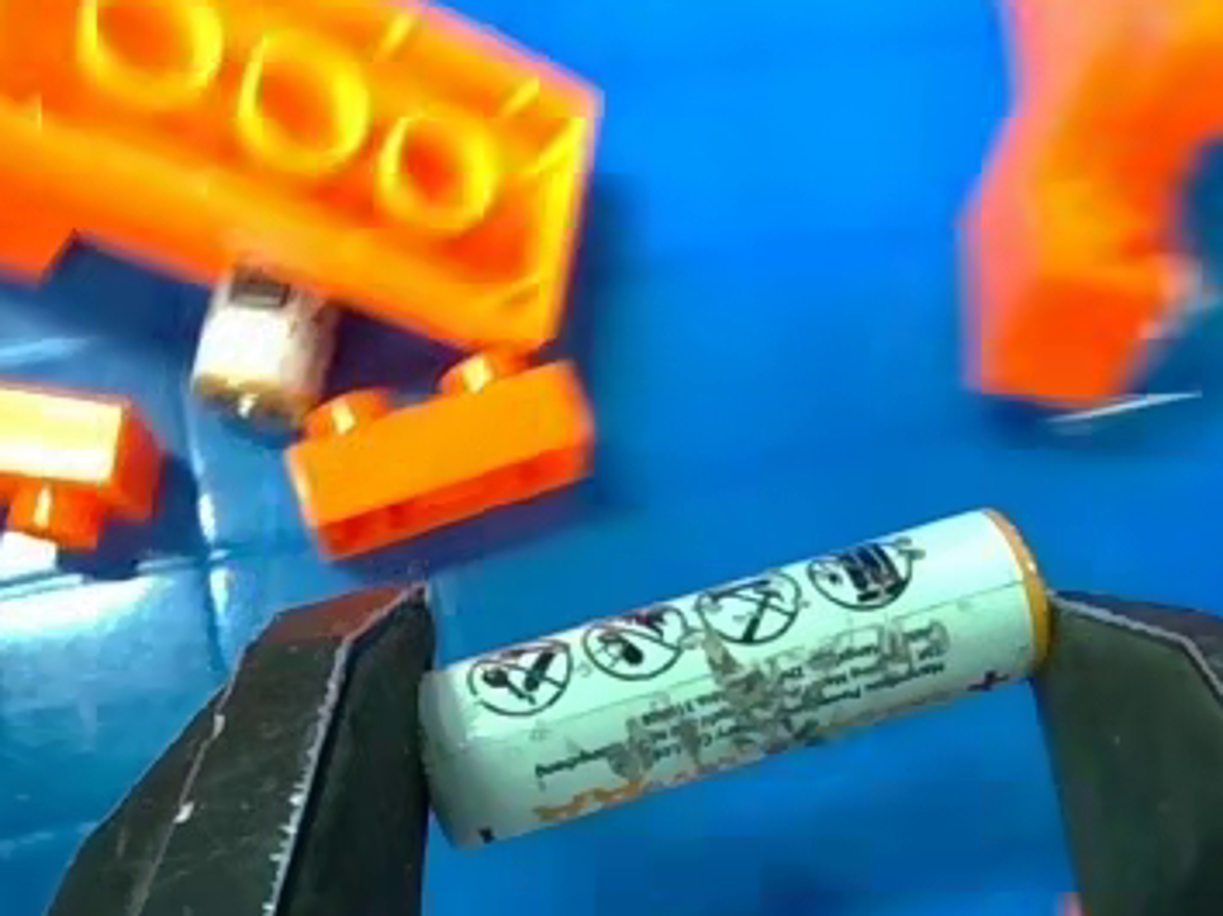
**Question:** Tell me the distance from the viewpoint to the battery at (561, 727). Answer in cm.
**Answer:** 10.4 cm

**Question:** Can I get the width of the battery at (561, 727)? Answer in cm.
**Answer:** 1.4 cm

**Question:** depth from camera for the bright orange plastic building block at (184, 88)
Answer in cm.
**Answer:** 13.2 cm

